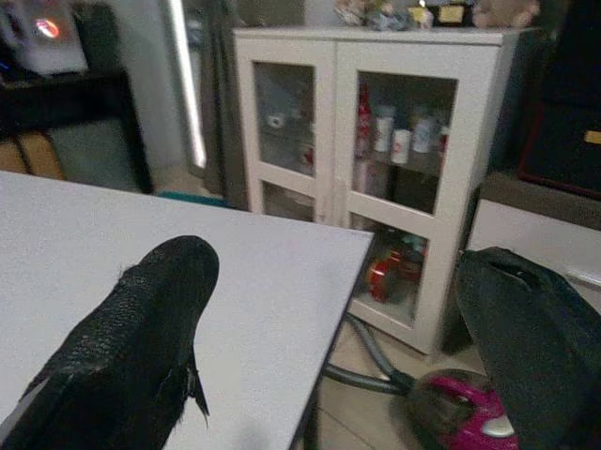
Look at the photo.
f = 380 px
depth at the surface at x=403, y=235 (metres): 0.998
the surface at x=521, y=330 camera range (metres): 0.075
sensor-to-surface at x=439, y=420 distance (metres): 0.826
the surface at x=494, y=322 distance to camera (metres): 0.083
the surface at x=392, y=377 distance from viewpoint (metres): 0.983
